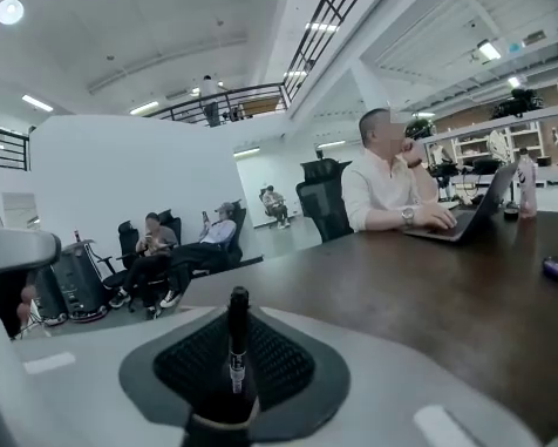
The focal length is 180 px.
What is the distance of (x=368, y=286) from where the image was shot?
0.385m

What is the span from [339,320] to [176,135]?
2.802 meters

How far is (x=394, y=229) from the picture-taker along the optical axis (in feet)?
2.196

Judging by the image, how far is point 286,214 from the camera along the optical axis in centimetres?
489.4

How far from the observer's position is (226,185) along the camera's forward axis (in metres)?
2.361

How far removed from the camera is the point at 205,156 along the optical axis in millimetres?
2273

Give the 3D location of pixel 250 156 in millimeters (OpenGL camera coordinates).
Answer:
(-789, 1934, -4870)

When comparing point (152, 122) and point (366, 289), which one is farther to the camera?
point (152, 122)

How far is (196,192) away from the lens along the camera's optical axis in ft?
7.361

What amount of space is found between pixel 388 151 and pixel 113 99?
7.891m

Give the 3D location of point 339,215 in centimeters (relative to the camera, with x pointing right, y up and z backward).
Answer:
(45.2, 6.0, -132.3)

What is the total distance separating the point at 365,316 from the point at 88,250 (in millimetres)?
3084

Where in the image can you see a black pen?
(238, 337)

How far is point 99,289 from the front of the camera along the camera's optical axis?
165.2 centimetres

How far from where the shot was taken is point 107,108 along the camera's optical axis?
3.906m

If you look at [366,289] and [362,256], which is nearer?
[366,289]

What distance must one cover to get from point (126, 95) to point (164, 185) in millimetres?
5647

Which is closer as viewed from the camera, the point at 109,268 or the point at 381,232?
the point at 381,232
